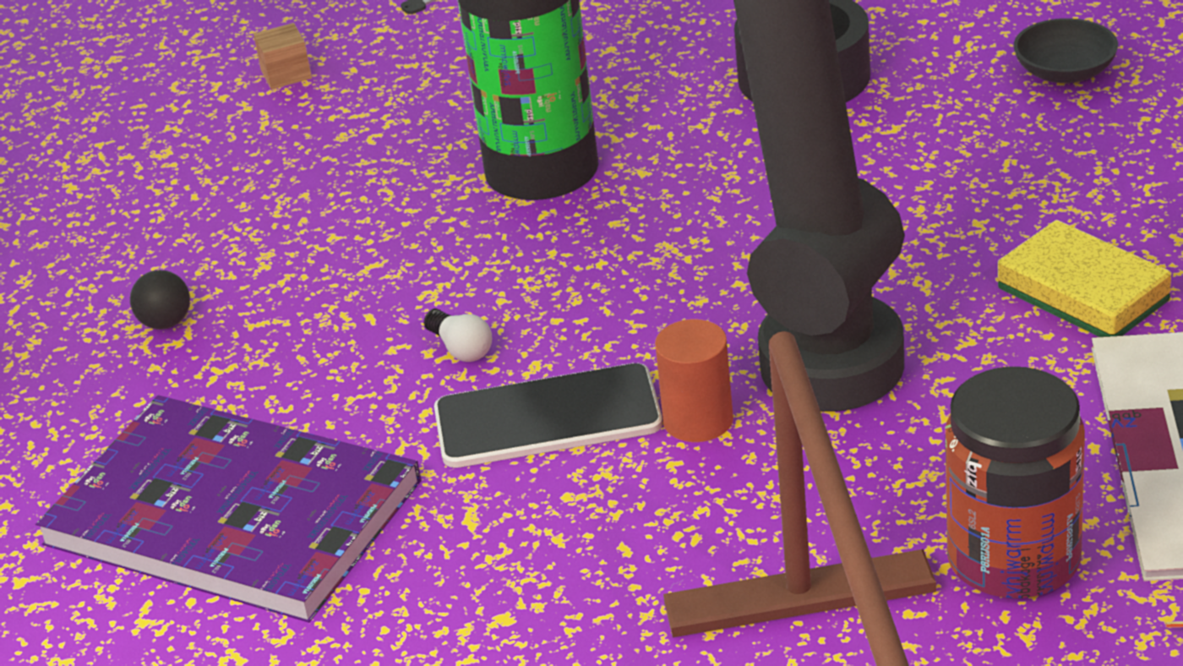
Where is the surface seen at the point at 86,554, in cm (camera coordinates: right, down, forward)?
(-32.3, 14.2, 156.0)

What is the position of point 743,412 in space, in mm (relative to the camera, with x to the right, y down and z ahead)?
(100, 52, 1609)

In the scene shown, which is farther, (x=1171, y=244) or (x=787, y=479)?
(x=1171, y=244)

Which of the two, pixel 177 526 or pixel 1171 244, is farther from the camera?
pixel 1171 244

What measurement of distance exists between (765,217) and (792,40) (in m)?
0.335

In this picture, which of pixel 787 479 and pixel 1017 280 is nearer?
pixel 787 479

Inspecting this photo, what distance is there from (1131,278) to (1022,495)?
0.307 m

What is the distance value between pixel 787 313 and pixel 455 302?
0.921 ft

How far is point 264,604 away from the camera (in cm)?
150.3

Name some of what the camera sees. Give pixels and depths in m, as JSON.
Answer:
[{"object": "bulb", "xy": [460, 334], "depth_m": 1.661}, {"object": "key", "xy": [415, 6], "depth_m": 2.080}]

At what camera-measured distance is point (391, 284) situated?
1765 millimetres

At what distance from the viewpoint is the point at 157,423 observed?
163.3 centimetres

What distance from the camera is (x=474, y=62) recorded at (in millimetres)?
1782

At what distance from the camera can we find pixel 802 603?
144.5 centimetres

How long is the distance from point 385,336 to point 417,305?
0.040 m

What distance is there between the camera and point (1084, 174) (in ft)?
5.862

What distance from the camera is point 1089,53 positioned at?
1.908 m

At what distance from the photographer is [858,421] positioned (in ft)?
5.215
